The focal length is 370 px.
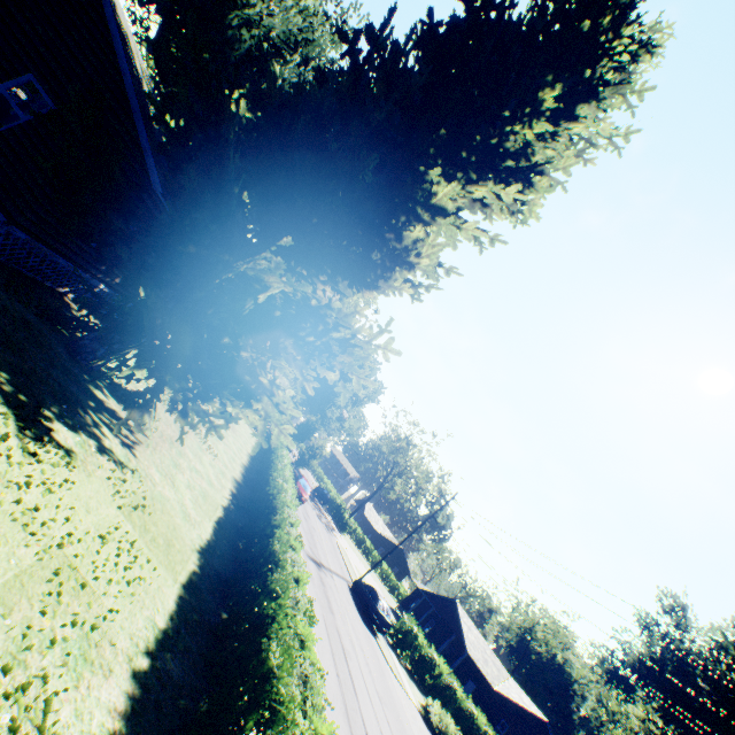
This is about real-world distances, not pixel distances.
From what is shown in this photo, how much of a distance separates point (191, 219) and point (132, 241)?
1411mm

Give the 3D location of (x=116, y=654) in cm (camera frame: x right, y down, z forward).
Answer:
(-354, 404, 519)

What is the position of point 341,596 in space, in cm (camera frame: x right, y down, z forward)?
(-160, 1420, 2278)

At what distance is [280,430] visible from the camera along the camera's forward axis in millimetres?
11938

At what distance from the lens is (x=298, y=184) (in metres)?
10.7

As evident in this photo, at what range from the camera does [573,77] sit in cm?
1334

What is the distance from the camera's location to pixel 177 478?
11320 millimetres

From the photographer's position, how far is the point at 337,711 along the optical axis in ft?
35.7

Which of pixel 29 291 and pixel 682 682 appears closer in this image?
pixel 29 291

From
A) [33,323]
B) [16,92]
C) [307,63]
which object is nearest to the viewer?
[33,323]

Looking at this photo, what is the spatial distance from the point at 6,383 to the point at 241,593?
256 inches

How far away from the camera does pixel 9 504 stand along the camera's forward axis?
5188 mm

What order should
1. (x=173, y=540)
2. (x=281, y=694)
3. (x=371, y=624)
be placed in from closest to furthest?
(x=281, y=694) → (x=173, y=540) → (x=371, y=624)

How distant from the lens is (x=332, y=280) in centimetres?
1356

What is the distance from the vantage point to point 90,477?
24.0ft

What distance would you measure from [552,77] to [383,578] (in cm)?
7130

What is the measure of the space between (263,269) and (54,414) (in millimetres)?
5297

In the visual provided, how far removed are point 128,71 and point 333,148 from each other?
5.39 metres

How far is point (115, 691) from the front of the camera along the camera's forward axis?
15.7 ft

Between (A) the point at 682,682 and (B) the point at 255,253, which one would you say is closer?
(B) the point at 255,253

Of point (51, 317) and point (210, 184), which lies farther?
point (51, 317)

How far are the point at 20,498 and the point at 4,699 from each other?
103 inches

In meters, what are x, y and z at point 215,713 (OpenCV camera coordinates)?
(-2.16, 4.91, 5.21)
